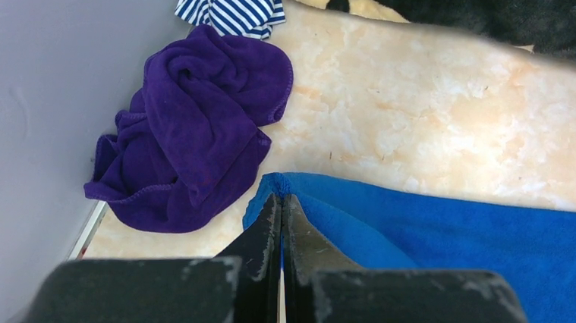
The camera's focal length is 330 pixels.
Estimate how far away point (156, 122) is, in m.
0.344
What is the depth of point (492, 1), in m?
0.303
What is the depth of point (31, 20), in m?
0.269
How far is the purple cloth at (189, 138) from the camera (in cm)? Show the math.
True size ≈ 23.9 cm
Endpoints: (135, 228), (250, 38)
Size in pixels = √((250 - 135)² + (228 - 38)²) = 222 px
Depth = focal length × true size / size in pixels = 330 × 23.9 / 222 = 35.5 cm
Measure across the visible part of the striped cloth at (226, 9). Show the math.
True size ≈ 12.8 cm
Endpoints: (176, 9), (282, 9)
Size in pixels = 282 - 176 = 106 px
